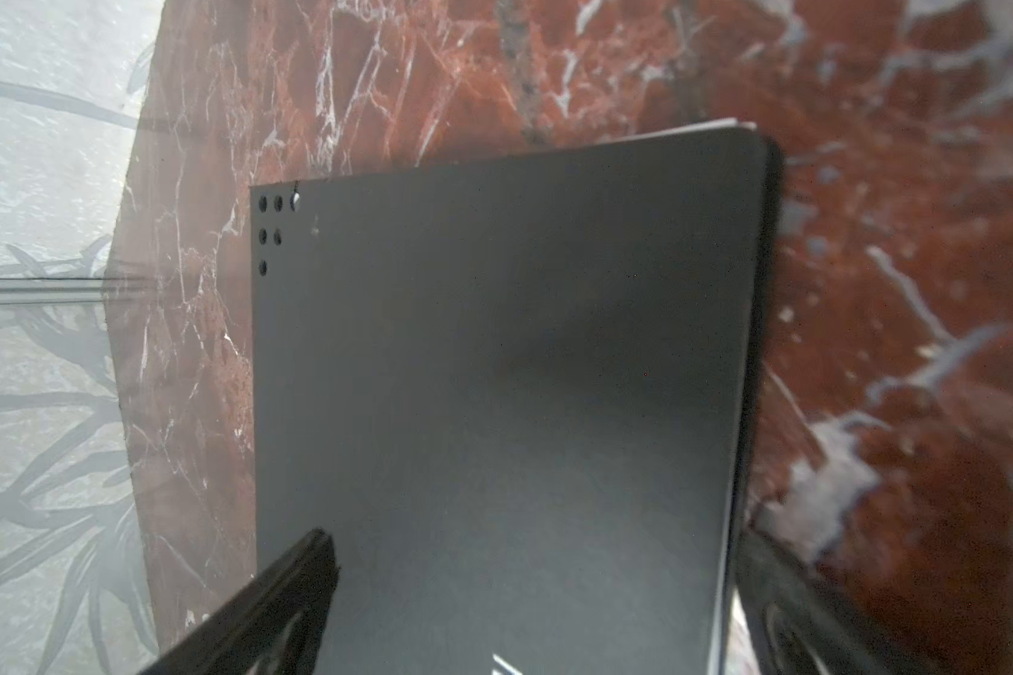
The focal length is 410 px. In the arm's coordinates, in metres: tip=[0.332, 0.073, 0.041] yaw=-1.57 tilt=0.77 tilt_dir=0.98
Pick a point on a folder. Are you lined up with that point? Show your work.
Folder: at (499, 389)
Where the gripper would land if lowered vertically: (578, 507)
Gap right in the picture ≈ -0.028 m
Gap up in the picture ≈ 0.027 m
Picture right, in the arm's axes = (cos(yaw), sin(yaw)) = (cos(-1.57), sin(-1.57)) = (0.001, -1.000)
Picture up, in the arm's axes = (-sin(yaw), cos(yaw)) = (1.000, 0.001)
Move = gap right * picture right + gap up * picture up = -0.028 * (0.001, -1.000) + 0.027 * (1.000, 0.001) = (0.027, 0.028) m
Goal = tip + move = (0.332, 0.073) + (0.027, 0.028) = (0.359, 0.101) m
Length of the move = sqrt(0.027^2 + 0.028^2) = 0.039 m
Lined up (within 0.02 m)? 0.039 >= 0.02, so no
